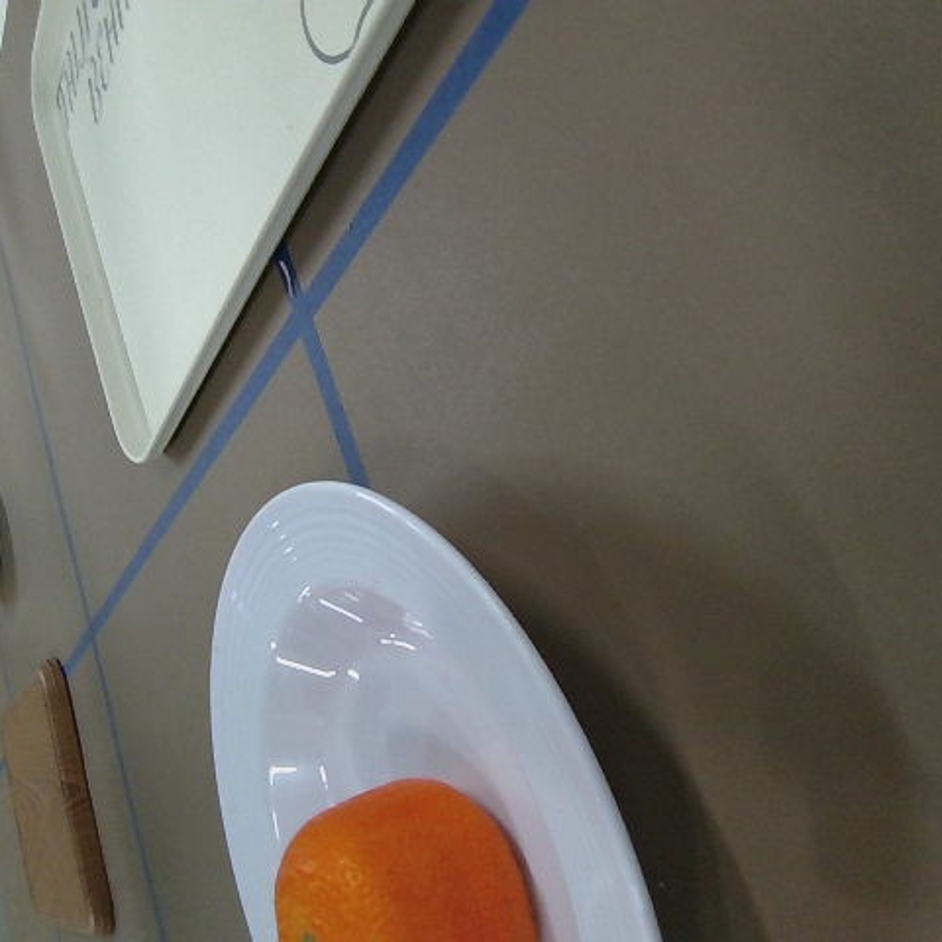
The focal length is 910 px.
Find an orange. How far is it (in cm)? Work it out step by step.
Pixel: (409, 862)
Endpoints: (283, 860), (519, 860)
Apparent span = 519 - 283 = 236 px
Actual span: about 6.2 cm
Distance from the camera = focal length * actual span / apparent span = 910 * 6.2 / 236 = 23.9 cm
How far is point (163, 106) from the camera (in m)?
0.399
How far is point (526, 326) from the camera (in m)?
0.226
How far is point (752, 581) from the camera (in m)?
0.180
